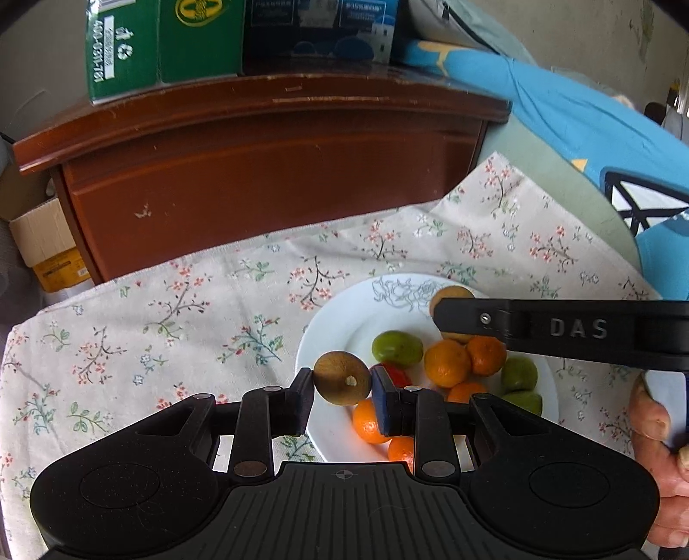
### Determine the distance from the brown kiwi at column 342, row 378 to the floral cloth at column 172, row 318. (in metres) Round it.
0.17

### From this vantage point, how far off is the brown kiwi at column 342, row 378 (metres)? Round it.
0.14

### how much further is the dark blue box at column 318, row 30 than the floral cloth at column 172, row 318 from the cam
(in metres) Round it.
0.11

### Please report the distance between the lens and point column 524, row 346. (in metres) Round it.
0.10

